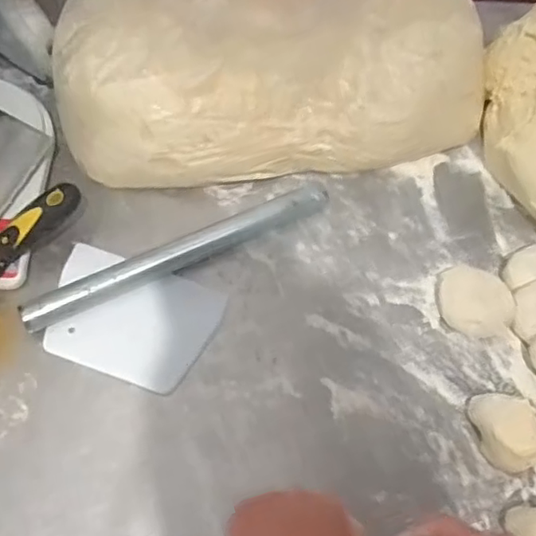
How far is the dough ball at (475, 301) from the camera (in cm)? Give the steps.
Endpoints: (436, 300), (514, 300)
Actual size ≈ 7.0 cm
Apparent size = 514 - 436 = 78 px
Focal length ≈ 600 px
Distance from the camera = focal length · actual size / apparent size = 600 · 7.0 / 78 = 53.8 cm
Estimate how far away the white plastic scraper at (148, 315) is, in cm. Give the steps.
Endpoints: (59, 276), (213, 334)
Actual size ≈ 14.5 cm
Apparent size = √((213 - 59)² + (334 - 276)²) = 165 px
Distance from the camera = focal length · actual size / apparent size = 600 · 14.5 / 165 = 52.7 cm
